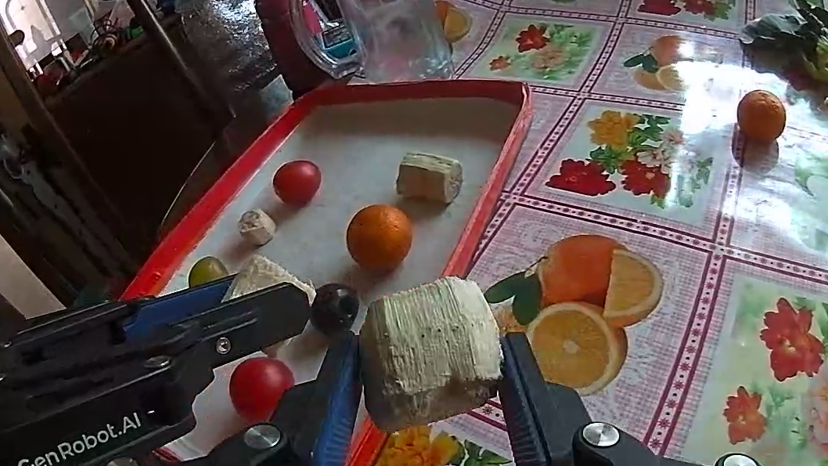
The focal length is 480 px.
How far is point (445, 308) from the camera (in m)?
0.107
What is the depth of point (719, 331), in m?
0.181
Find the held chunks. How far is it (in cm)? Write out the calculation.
Position in the image: (430, 355)
Opposite edges: (361, 373), (498, 332)
Apparent size = sqrt((498 - 361)^2 + (373 - 332)^2) = 143 px
Actual size: about 3.2 cm
Depth = focal length * actual size / apparent size = 480 * 3.2 / 143 = 10.7 cm
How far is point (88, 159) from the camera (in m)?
0.998
